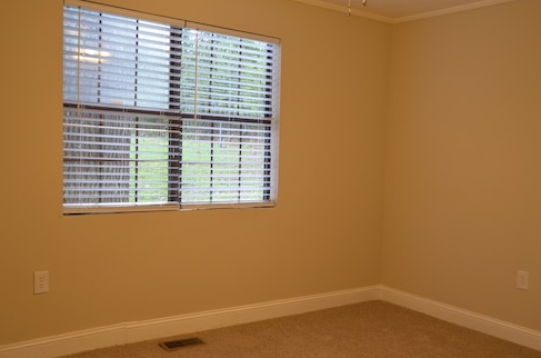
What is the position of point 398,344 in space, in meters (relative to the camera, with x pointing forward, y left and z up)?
(3.37, -0.83, -1.08)

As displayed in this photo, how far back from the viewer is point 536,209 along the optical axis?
3.42 metres

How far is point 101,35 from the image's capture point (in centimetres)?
293

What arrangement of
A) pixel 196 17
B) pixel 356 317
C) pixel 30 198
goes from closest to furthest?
pixel 30 198 < pixel 196 17 < pixel 356 317

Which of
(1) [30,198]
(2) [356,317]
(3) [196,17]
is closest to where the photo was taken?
(1) [30,198]

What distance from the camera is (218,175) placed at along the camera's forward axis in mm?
3478

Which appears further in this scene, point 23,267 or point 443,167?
point 443,167

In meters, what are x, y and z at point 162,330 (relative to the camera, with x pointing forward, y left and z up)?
(3.25, 0.69, -0.97)

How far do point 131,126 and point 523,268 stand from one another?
2.74 metres

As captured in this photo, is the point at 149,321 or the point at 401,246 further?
the point at 401,246

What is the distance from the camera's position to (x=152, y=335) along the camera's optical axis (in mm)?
3211

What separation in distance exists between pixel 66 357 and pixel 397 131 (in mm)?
2995

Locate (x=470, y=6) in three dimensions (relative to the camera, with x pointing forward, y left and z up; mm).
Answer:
(3720, -1451, 1256)

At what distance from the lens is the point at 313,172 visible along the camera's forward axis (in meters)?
3.92

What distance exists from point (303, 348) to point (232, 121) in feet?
5.14

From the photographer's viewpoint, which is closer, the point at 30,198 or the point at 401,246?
the point at 30,198

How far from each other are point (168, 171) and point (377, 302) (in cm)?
216

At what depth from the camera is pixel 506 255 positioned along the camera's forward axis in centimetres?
358

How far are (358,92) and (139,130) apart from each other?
1.89 m

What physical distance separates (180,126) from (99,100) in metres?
0.55

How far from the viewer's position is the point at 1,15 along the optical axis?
2.60 m

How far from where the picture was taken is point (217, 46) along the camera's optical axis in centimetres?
341

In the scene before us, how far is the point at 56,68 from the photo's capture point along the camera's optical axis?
277 centimetres
